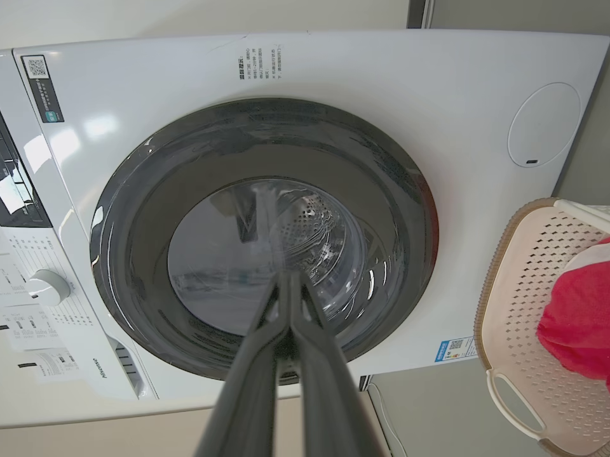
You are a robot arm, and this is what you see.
Give the depth of the point at (x=535, y=397) relative to the camera. Answer in cm. Tell me briefly.
=> Its depth is about 46.2 cm.
Which of these two is further from the camera: the point at (x=176, y=148), the point at (x=586, y=165)? Tell me briefly.
=> The farther one is the point at (x=586, y=165).
In this picture, how far from the camera is the point at (x=515, y=387), in cm? Tell me briefly.
=> It's about 47.9 cm away.
Check: the point at (x=136, y=264) nearer than 90 cm to camera? Return a boolean.
=> True
Estimate depth: the point at (x=469, y=263). Answer in cm. Tell me briefly.
=> About 58.6 cm.
How far is the point at (x=105, y=99) from where the picture was taken, in cm? Tell me briefly.
=> I'd say 38.2 cm.
